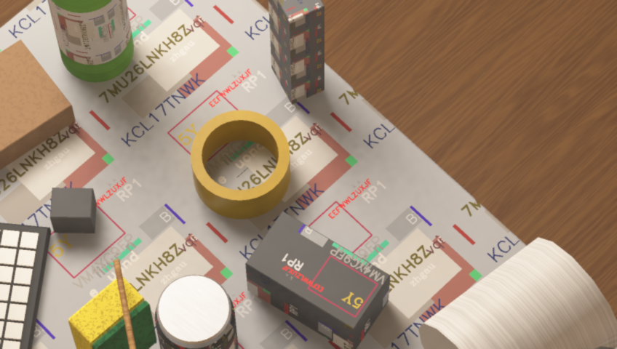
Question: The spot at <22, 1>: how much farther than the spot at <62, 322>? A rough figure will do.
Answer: 1.2 m

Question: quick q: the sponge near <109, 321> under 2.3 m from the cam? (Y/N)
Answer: Y

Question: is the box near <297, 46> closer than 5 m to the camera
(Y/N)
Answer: Y

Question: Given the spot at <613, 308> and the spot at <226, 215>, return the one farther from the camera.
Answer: the spot at <613, 308>

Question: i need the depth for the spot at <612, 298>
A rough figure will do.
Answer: 3.2 m

